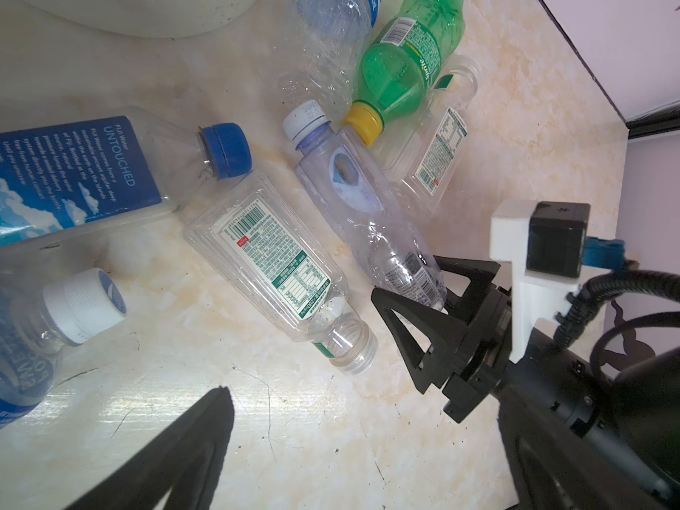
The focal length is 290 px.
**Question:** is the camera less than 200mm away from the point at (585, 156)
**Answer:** No

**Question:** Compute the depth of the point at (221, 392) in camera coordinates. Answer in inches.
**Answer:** 3.7in.

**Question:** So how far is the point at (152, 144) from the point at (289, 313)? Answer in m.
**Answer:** Estimated: 0.111m.

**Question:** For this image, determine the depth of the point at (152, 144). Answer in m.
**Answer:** I'd say 0.148m.

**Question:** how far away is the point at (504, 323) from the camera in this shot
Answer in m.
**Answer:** Approximately 0.184m.

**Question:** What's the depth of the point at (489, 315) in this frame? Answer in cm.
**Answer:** Close to 18.7cm.

